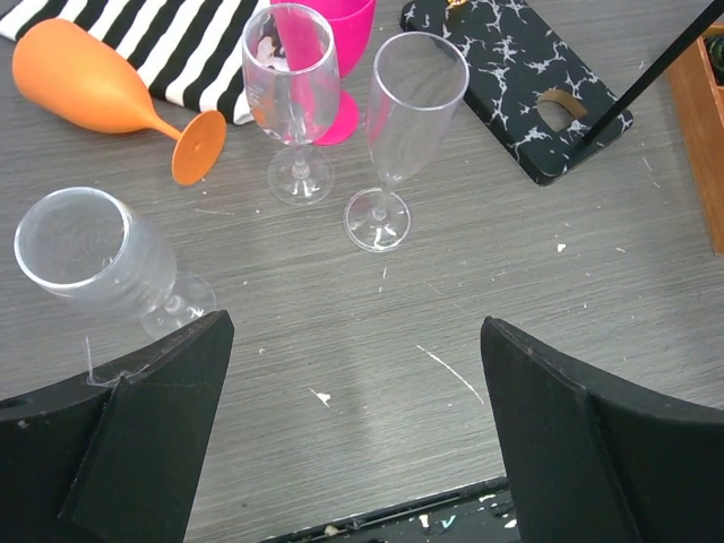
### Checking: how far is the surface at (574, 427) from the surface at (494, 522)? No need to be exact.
34 centimetres.

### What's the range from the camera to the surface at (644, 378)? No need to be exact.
42 centimetres.

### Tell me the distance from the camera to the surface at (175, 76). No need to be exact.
46 centimetres.

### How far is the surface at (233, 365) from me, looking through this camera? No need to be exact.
39 centimetres.

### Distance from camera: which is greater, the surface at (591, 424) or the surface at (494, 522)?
The surface at (494, 522).

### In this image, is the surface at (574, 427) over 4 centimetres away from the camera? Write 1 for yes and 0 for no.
1

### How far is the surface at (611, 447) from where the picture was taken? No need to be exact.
7 centimetres.

